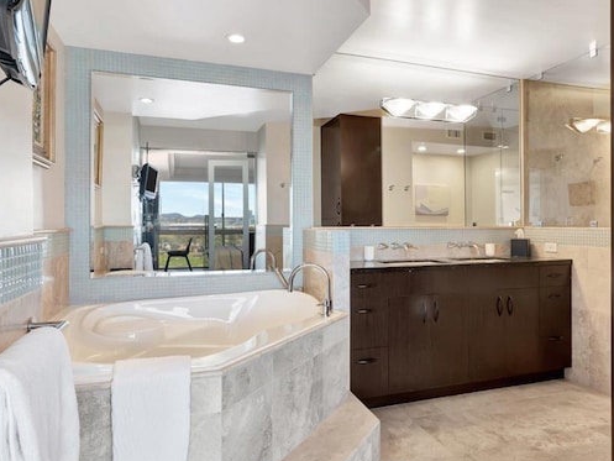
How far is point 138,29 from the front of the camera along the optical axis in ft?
8.47

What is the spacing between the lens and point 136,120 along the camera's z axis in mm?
3131

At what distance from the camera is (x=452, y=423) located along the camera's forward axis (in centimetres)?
265

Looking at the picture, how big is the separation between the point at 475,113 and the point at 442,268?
176 cm

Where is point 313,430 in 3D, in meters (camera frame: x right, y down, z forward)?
(0.03, 0.96, 2.11)

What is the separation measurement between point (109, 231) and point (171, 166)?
1.99ft

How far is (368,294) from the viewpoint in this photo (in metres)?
2.87

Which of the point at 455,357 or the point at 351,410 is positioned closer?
the point at 351,410

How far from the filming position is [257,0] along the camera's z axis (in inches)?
87.3

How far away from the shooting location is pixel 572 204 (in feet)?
11.5

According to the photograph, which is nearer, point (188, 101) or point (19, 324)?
point (19, 324)

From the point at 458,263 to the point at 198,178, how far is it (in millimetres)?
1973

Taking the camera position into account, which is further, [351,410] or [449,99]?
[449,99]

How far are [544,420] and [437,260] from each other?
1.42 m

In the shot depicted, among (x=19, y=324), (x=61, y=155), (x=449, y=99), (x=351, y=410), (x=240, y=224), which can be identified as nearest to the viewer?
(x=19, y=324)

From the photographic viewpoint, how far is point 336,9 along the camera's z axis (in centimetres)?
230

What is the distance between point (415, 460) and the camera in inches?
88.0

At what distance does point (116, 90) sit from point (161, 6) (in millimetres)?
917

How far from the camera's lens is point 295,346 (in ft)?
6.57

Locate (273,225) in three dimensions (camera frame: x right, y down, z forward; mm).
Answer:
(-246, -35, 3355)

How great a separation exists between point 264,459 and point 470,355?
74.2 inches

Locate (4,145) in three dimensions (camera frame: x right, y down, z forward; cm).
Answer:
(-86, -24, 132)

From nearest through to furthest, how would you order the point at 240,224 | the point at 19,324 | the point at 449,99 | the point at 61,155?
the point at 19,324, the point at 61,155, the point at 240,224, the point at 449,99
